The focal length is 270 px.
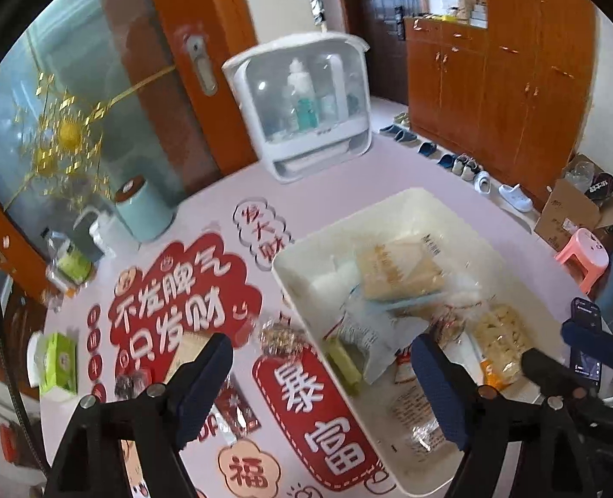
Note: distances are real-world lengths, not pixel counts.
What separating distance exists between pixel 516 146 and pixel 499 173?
27.8cm

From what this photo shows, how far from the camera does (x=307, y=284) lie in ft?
1.256

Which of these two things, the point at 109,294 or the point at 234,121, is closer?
the point at 109,294

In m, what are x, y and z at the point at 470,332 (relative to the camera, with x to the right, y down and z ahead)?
(0.201, 0.101, 0.268)

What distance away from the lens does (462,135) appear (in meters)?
1.600

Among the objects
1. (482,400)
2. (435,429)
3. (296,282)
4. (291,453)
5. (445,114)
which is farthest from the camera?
(445,114)

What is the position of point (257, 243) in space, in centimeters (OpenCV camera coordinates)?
(-8.9, -1.0, 47.7)

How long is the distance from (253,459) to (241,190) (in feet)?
1.772

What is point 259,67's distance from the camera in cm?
39.9

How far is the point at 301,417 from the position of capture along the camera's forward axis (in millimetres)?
275

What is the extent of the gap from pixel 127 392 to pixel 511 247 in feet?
2.280

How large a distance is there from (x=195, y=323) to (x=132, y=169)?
45.3cm

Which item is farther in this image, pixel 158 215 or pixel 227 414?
pixel 158 215

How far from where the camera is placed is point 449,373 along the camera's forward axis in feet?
0.252

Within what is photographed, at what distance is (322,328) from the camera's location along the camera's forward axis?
33.8 cm

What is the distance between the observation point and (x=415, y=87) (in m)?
1.722

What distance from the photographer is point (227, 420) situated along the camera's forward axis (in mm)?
279

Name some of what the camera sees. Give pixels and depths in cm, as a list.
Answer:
- cracker pack (396, 272): 30.1 cm
- white bottle steriliser (308, 104): 48.9 cm
- dark red packet (234, 410): 28.6 cm
- white bin (303, 255): 35.0 cm
- mint canister (142, 210): 50.3 cm
